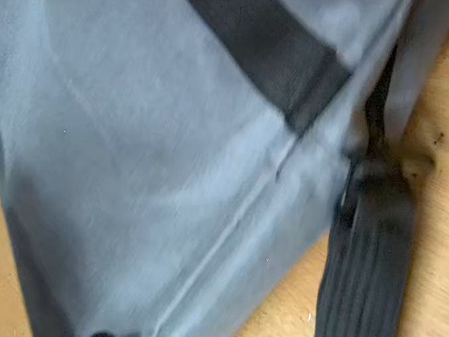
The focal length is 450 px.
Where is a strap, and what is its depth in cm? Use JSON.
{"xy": [363, 292], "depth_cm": 20.3}
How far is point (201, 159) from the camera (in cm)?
21.1
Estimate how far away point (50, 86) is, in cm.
30.1
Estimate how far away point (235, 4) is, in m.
0.217
